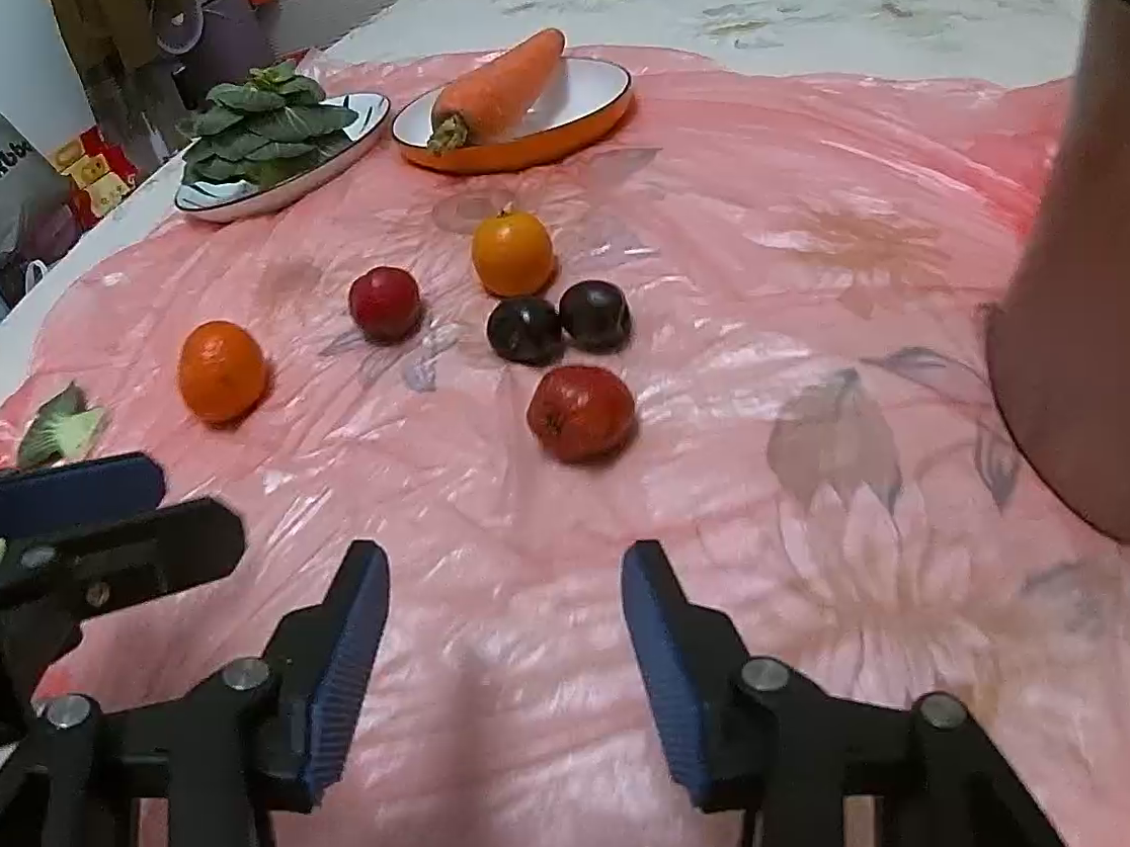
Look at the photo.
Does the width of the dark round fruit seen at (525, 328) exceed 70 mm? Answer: No
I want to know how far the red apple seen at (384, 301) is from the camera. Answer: Estimated at 262 mm.
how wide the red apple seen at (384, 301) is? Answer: Just about 32 mm.
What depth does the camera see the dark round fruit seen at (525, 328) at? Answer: Close to 235 mm.
